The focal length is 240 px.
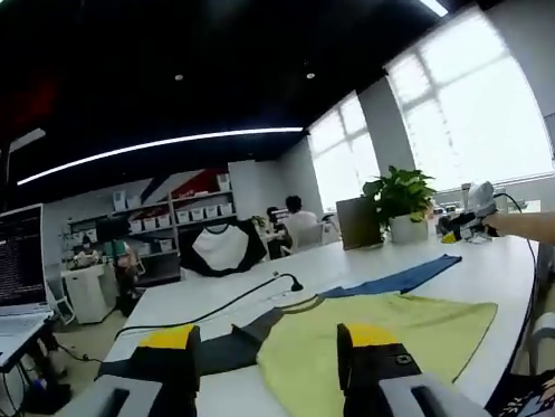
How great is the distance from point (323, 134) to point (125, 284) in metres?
4.589

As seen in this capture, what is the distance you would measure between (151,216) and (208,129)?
7.946 feet

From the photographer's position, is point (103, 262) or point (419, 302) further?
point (103, 262)

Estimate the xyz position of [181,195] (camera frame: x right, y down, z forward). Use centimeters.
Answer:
(-221.2, -32.8, 510.6)

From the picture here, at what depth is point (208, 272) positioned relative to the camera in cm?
112.1

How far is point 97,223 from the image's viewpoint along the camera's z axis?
9.844ft

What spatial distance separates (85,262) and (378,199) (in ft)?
15.126

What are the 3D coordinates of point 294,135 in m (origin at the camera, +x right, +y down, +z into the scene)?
(0.376, -1.620, 5.064)

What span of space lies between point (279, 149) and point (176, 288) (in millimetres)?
5183

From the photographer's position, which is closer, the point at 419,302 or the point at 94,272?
the point at 419,302

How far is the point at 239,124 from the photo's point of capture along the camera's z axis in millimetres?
4098

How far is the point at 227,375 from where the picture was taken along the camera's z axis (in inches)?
11.50

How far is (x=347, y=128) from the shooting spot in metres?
3.619

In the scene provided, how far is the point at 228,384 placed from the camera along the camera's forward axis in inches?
10.56

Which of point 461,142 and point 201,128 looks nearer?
point 461,142

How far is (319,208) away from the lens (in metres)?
4.799

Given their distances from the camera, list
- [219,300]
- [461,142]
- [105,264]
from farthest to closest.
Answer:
[105,264] > [461,142] > [219,300]

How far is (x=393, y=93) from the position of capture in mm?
2525

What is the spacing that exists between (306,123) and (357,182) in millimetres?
1713

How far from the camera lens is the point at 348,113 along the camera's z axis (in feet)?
11.533

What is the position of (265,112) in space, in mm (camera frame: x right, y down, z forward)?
(-203, -1648, 3792)

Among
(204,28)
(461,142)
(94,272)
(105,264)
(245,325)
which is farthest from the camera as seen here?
(105,264)

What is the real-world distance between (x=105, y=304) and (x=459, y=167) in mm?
5022
